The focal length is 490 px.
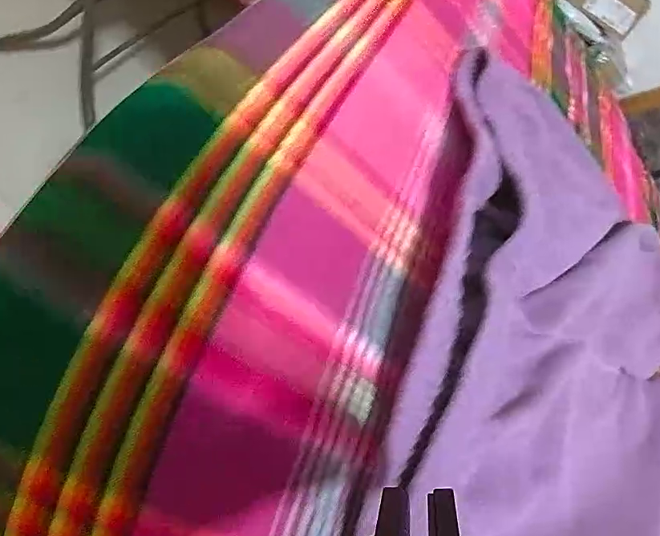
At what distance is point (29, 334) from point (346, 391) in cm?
10.2

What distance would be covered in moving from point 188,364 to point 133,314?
0.021 m

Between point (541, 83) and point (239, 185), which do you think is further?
point (541, 83)

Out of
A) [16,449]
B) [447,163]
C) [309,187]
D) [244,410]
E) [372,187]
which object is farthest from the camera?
[447,163]

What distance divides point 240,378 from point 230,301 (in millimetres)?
22

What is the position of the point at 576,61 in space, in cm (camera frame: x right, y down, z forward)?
(25.8, -24.7, 47.6)

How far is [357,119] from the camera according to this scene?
0.201 m

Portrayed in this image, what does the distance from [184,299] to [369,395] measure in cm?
7.3

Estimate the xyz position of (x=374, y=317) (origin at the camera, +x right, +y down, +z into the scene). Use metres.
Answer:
(0.016, 0.018, 0.178)

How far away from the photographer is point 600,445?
25.5cm

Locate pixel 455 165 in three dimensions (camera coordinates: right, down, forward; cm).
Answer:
(6.1, -5.3, 24.0)

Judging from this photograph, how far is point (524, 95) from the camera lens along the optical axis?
0.271 m

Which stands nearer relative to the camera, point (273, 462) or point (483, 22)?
point (273, 462)

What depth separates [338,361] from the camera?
163mm

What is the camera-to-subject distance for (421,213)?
0.697ft

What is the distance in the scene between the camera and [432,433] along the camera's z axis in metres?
0.167

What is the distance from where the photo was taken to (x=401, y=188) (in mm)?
208

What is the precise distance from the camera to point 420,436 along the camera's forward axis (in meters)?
0.165

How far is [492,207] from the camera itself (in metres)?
0.224

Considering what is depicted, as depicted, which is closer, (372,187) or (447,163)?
(372,187)

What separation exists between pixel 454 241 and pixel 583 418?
13.7 cm

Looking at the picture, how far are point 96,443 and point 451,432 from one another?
0.399 feet

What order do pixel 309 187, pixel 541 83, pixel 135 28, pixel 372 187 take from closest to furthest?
pixel 309 187 → pixel 372 187 → pixel 541 83 → pixel 135 28
